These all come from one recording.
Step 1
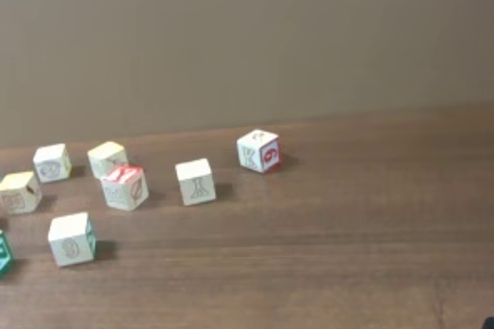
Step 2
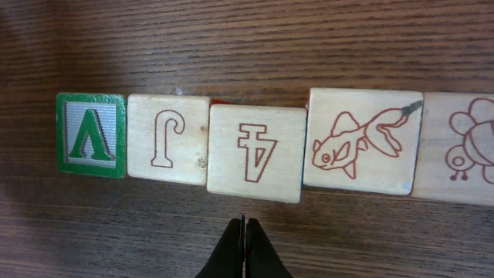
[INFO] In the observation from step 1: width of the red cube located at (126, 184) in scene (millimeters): 41
